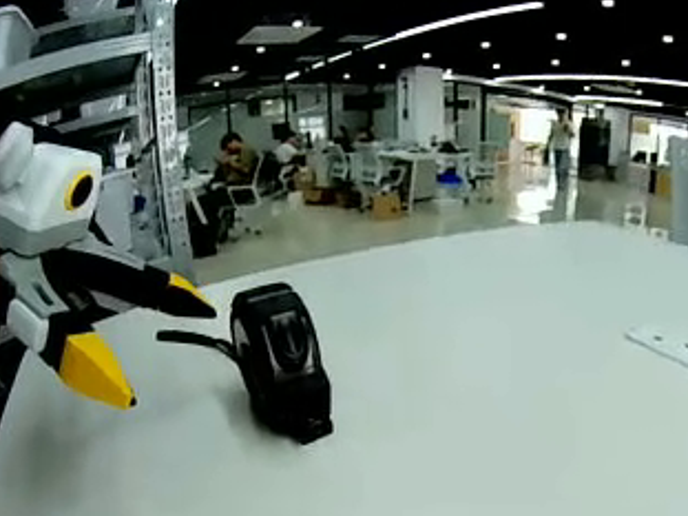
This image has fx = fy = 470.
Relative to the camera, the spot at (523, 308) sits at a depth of 0.5 m.
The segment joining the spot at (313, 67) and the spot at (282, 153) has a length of 1.3 m.
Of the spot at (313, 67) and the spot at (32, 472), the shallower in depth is the spot at (32, 472).
